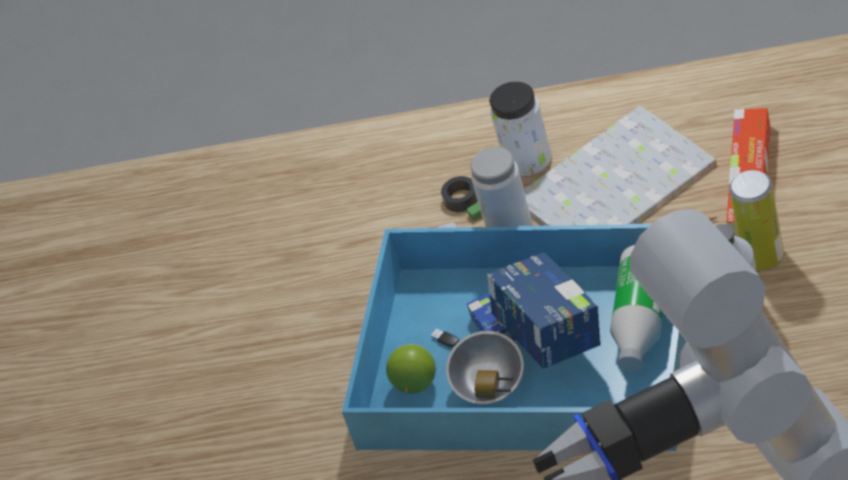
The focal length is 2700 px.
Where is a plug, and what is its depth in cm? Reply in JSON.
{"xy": [489, 384], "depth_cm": 330.1}
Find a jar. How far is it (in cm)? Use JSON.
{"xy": [499, 189], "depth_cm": 339.5}
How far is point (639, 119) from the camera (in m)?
3.593
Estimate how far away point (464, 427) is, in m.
3.253
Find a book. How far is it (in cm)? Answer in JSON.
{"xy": [619, 175], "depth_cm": 353.0}
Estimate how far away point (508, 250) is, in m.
3.447
